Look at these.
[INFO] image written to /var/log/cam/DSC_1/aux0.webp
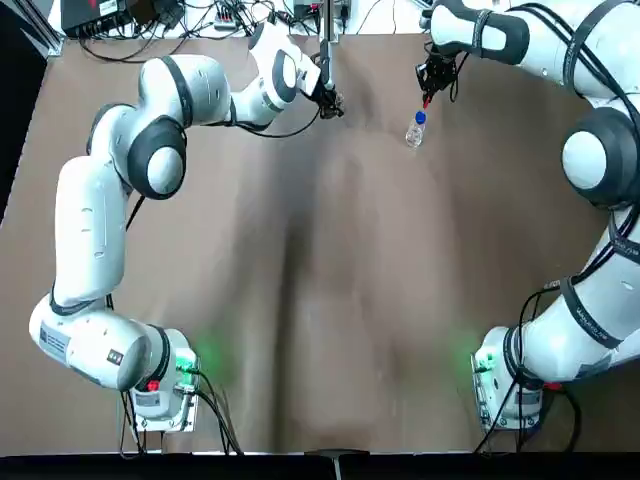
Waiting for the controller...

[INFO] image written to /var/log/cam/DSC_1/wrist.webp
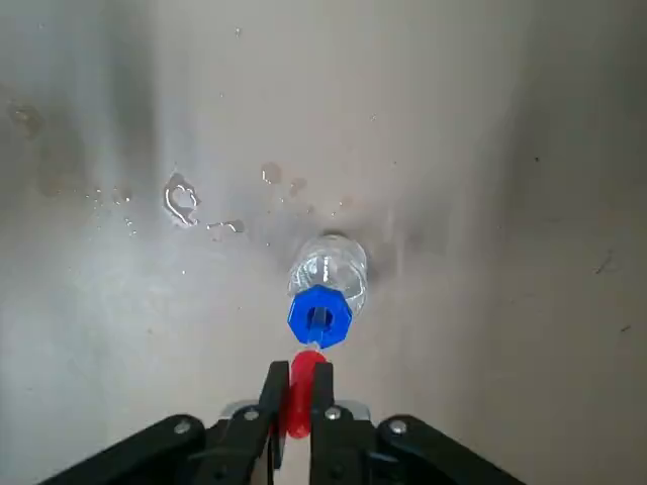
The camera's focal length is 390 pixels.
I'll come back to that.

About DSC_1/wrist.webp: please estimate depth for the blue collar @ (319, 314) 22.1 centimetres
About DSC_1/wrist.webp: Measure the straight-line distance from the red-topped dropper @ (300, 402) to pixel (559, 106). 27.0 centimetres
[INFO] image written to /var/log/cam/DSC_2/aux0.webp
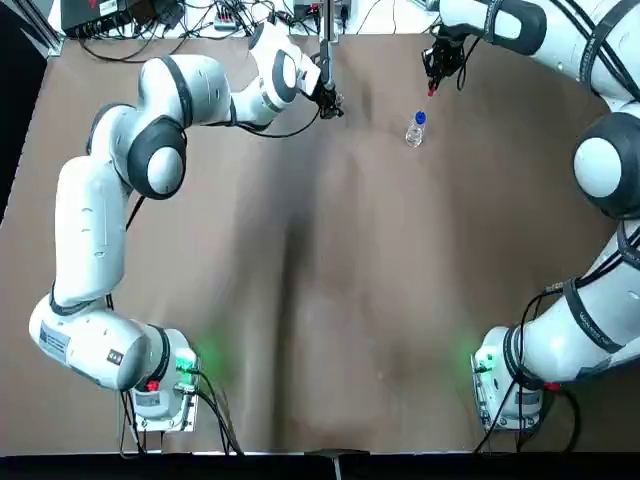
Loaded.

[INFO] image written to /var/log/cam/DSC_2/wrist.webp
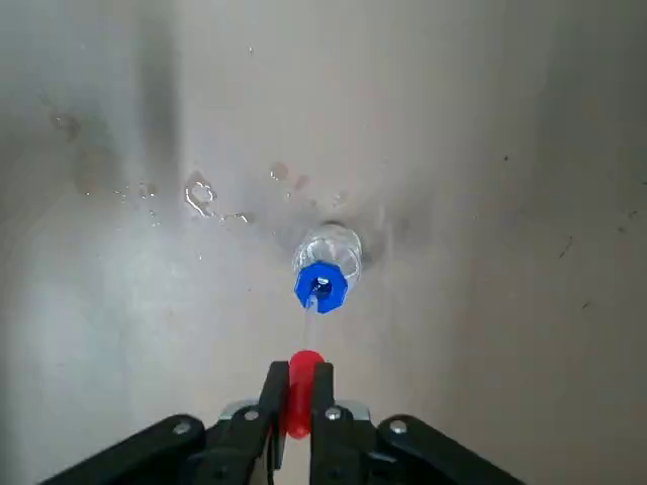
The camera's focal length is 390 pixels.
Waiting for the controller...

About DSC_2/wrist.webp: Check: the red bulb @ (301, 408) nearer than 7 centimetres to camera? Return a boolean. False
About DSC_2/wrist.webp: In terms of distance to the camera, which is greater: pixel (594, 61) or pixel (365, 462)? Pixel (594, 61)
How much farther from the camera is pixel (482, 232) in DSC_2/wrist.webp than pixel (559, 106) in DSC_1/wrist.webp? 7.5 centimetres
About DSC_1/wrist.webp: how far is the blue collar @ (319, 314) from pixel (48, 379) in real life 32.2 centimetres
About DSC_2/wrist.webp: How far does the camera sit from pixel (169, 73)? 35.0 centimetres
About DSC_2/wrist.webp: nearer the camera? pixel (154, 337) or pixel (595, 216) Pixel (595, 216)
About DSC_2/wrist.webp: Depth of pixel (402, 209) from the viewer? 35.4 centimetres
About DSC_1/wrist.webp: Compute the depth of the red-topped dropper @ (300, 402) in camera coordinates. 14.5 centimetres
